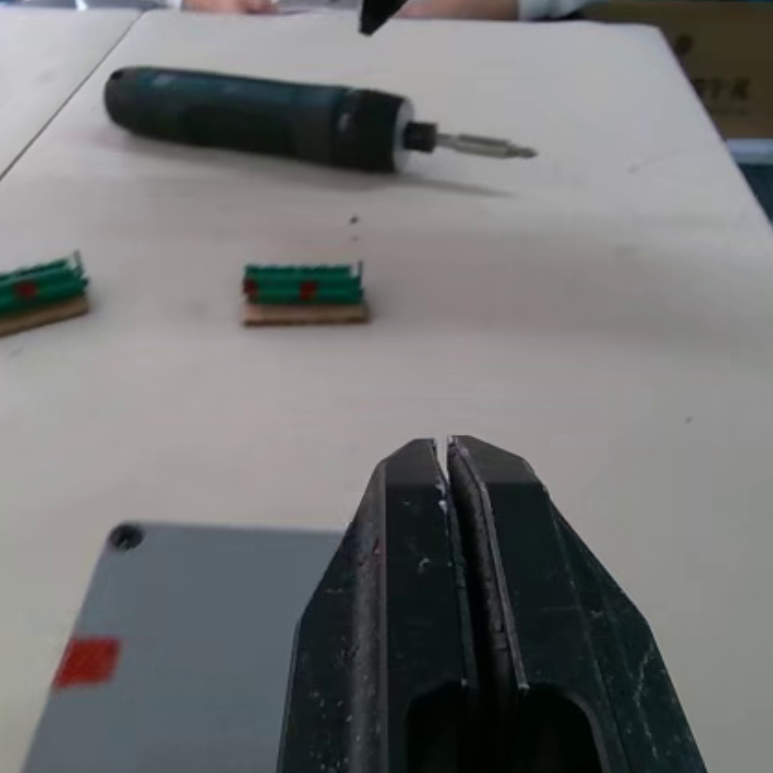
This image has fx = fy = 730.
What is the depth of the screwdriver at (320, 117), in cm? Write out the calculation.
Physical span ≈ 3.7 cm
Endpoints: (314, 161), (325, 86)
Span in pixels = √((325 - 314)² + (161 - 86)²) = 76 px
Distance = focal length · physical span / span in pixels = 730 · 3.7 / 76 = 35.5 cm
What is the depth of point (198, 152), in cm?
39.6
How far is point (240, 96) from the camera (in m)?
0.37
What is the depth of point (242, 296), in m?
0.30
